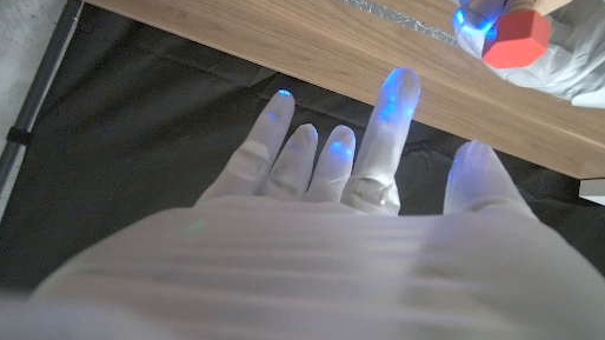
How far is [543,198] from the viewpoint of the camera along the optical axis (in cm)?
62.3

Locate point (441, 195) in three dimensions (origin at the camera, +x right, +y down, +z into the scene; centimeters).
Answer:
(34.1, 5.8, 60.4)

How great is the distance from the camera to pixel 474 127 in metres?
0.550

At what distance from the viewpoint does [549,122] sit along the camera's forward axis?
45.3 centimetres

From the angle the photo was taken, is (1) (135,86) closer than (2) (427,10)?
No

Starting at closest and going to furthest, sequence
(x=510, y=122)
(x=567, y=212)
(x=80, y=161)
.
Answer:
(x=510, y=122) < (x=80, y=161) < (x=567, y=212)

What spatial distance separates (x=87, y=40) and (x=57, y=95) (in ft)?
0.381

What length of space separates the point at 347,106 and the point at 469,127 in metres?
0.274

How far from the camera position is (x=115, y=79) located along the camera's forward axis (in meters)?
0.571

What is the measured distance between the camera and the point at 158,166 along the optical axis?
0.566m

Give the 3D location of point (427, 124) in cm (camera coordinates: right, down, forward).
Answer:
(30.2, -10.1, 60.6)

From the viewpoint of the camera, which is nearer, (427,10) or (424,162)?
(427,10)

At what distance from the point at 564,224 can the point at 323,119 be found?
687 millimetres

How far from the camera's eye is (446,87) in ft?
1.477

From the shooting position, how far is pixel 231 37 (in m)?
0.516

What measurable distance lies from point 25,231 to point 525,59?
2.537ft

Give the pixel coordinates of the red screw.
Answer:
(516, 40)

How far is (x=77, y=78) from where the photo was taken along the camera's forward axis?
56.8 centimetres
